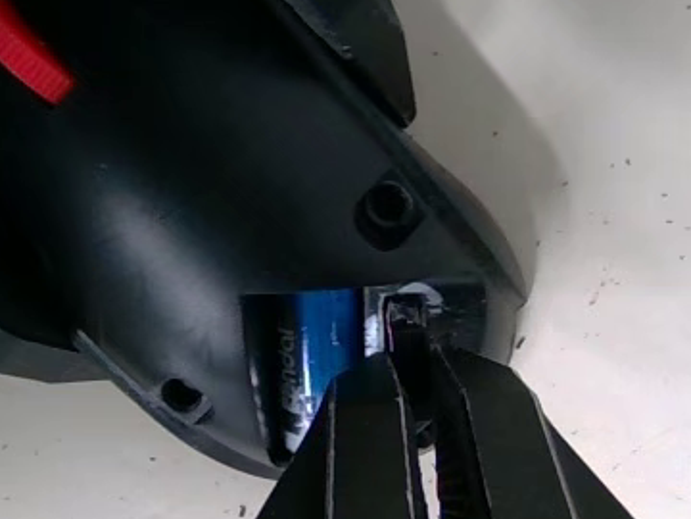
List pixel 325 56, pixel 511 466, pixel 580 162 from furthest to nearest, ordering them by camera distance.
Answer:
1. pixel 580 162
2. pixel 325 56
3. pixel 511 466

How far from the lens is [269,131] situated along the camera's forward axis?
101 mm

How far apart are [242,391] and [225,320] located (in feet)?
0.037

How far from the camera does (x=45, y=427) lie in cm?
14.2

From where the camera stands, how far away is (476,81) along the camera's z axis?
0.402 ft

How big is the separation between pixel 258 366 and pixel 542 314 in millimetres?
52

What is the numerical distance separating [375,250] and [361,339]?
0.059 feet

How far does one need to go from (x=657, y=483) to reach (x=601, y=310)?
0.036m

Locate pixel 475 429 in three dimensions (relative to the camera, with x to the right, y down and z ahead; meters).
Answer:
(0.013, 0.017, 0.073)

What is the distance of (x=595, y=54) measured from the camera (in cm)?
12.1

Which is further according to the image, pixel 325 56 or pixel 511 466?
pixel 325 56

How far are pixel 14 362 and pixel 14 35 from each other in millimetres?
47

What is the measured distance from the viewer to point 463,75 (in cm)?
12.2

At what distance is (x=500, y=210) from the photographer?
0.417ft

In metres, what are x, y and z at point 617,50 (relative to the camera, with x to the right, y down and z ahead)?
(0.042, -0.032, 0.120)

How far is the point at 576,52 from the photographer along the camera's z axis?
12.1cm

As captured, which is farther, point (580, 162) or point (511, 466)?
point (580, 162)

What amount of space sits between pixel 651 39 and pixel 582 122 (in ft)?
0.051

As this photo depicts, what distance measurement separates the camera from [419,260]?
103mm

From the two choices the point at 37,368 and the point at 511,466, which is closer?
the point at 511,466

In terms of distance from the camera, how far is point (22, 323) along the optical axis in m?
0.109

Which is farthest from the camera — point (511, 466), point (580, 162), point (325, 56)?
point (580, 162)

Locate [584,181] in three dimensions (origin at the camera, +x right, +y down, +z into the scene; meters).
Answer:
(0.039, -0.013, 0.125)
